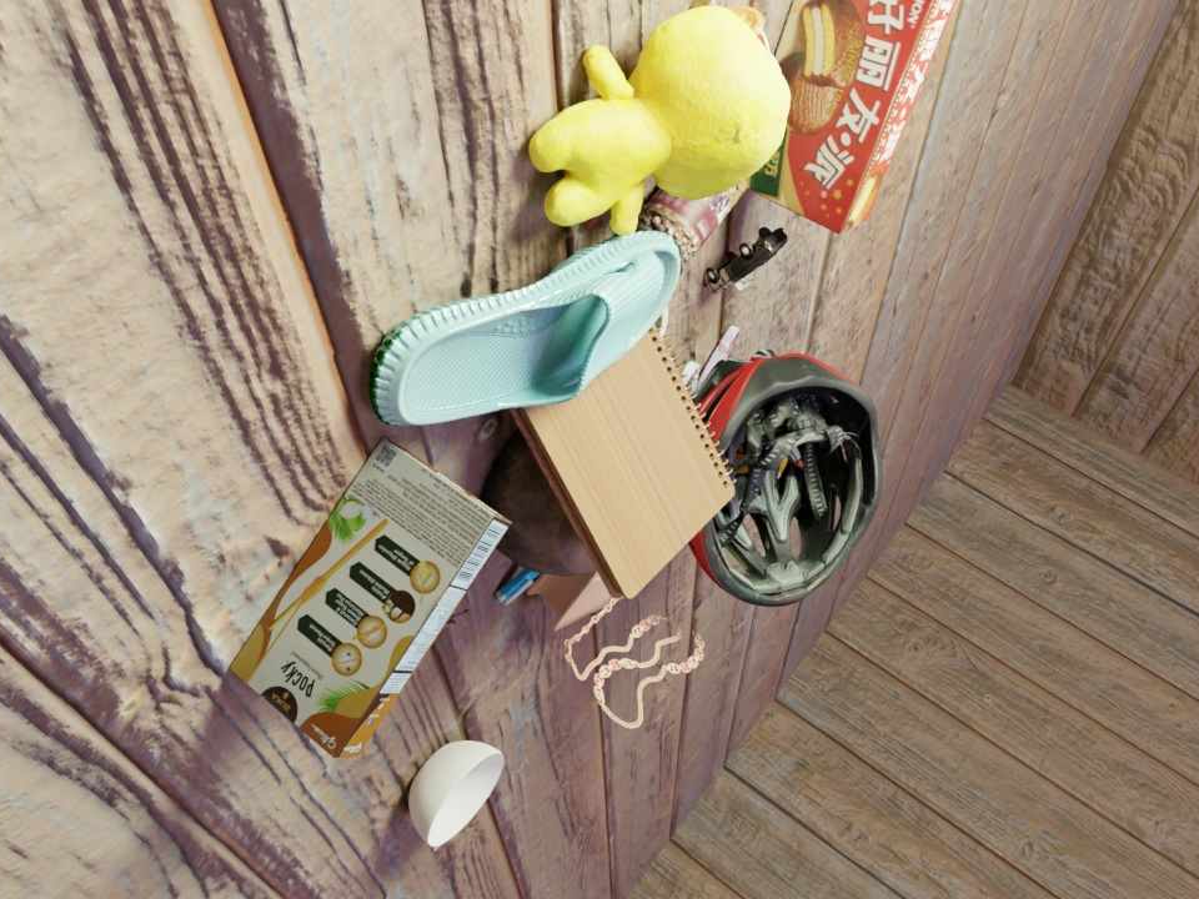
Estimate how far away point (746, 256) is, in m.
1.05
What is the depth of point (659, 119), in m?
0.73
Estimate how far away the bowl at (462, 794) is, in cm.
117.2
